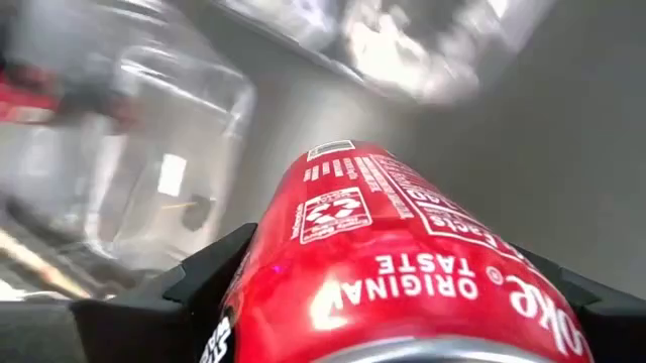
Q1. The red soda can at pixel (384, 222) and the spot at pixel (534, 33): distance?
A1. I get 29.5 cm.

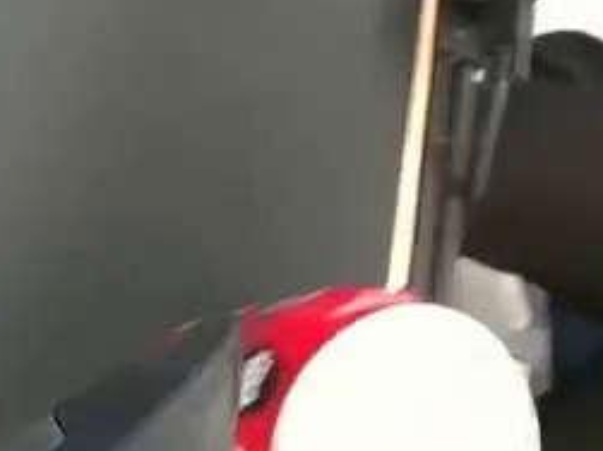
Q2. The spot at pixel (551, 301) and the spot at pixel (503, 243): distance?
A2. I get 4.0 cm.

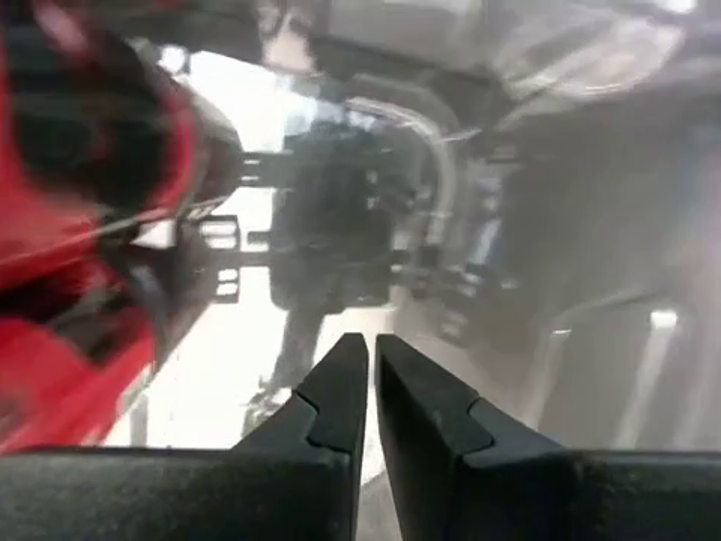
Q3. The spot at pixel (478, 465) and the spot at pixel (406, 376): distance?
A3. I get 2.7 cm.

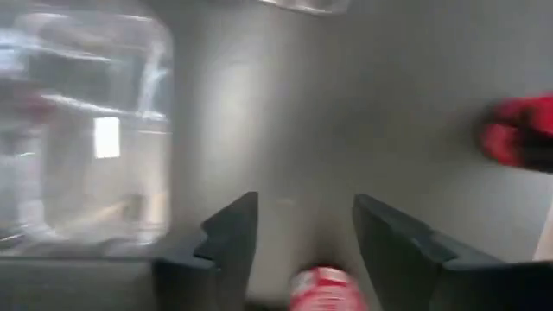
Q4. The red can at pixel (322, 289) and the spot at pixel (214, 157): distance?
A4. I get 16.1 cm.

